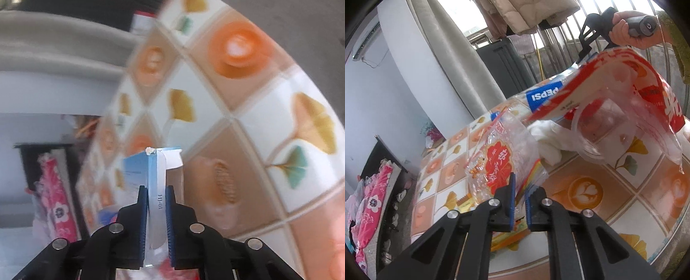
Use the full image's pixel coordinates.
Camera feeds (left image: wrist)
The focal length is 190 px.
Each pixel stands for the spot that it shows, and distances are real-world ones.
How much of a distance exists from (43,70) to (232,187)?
2.689 ft

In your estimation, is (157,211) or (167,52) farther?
(167,52)

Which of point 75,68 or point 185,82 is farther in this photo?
point 75,68

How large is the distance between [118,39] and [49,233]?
2.697m

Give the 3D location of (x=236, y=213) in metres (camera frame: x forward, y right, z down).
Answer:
(0.151, 0.058, 0.064)

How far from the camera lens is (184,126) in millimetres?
204

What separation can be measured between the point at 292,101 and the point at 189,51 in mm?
126

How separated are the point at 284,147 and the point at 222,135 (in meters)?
0.059

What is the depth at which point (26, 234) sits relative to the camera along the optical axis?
8.043 ft

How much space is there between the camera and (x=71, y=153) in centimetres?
238.7

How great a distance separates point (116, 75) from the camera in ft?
2.578

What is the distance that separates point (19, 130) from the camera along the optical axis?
1675mm

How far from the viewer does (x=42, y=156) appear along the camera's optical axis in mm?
2057

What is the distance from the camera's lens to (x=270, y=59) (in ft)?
0.428

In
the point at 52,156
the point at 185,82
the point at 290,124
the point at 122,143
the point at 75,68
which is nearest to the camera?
the point at 290,124

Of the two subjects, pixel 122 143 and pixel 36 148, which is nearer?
pixel 122 143

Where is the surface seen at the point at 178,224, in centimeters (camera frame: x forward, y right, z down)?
(8.3, 0.3, 4.0)

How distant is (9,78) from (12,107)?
21.3 cm

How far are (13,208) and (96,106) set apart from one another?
3.517 m

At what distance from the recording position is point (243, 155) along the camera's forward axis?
0.487ft

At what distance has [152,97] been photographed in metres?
0.250

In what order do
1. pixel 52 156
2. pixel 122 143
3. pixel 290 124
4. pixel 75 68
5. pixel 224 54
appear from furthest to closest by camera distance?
pixel 52 156 → pixel 75 68 → pixel 122 143 → pixel 224 54 → pixel 290 124

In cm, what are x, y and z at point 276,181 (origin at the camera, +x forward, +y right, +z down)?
(12.5, 8.1, 3.0)
